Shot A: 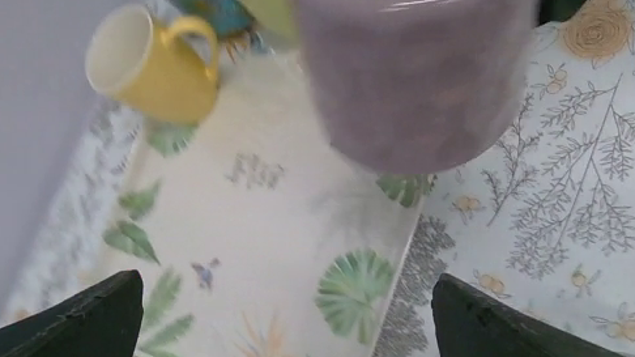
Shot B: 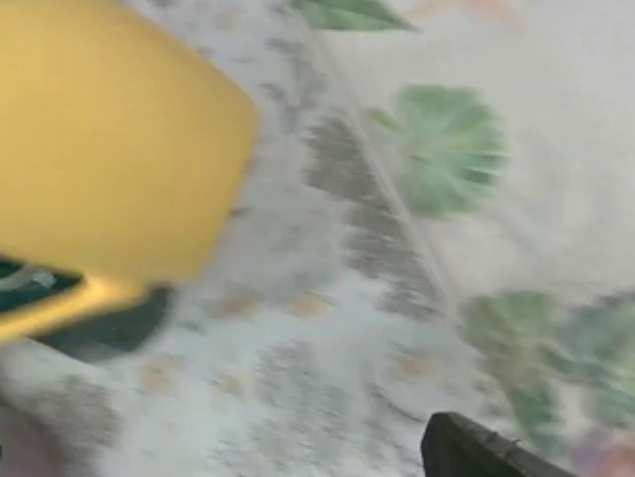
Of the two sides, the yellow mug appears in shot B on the left.
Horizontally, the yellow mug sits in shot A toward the left.
